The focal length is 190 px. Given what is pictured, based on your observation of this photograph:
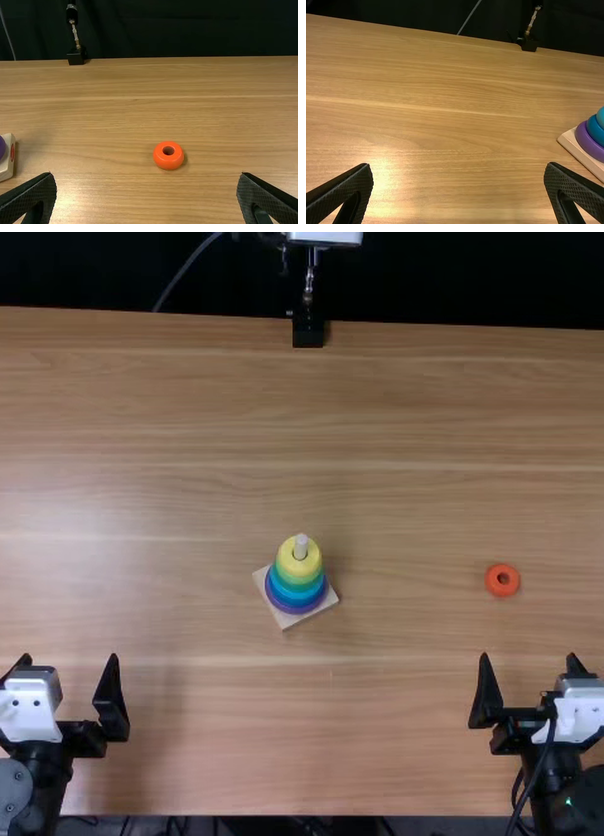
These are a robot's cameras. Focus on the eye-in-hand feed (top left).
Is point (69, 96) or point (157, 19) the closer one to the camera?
point (69, 96)

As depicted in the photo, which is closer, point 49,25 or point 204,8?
point 204,8

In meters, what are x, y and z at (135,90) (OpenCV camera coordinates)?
(-0.031, -0.049, 0.442)

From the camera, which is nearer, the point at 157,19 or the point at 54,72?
the point at 54,72

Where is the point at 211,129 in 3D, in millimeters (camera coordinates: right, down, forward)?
(110, 30, 332)

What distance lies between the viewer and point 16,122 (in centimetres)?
35.9

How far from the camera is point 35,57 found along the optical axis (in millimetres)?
745

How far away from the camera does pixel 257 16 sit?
608 mm

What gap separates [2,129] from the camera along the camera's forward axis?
1.128 feet

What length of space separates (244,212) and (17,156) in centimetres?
32.5

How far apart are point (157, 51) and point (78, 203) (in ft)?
1.939

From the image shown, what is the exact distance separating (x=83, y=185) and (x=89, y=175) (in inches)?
0.60

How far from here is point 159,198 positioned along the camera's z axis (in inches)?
9.17

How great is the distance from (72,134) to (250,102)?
354 mm

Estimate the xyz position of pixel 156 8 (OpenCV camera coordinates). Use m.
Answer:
(0.026, -0.340, 0.623)

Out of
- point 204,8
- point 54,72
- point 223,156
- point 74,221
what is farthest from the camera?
point 204,8

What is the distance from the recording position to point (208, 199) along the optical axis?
0.759 ft

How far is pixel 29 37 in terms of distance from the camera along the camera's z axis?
700mm

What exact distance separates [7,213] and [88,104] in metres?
0.353

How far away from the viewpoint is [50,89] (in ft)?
1.494

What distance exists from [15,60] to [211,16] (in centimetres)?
67.6

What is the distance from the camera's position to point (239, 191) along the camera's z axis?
93 millimetres

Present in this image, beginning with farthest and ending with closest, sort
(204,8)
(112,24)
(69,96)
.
1. (112,24)
2. (204,8)
3. (69,96)
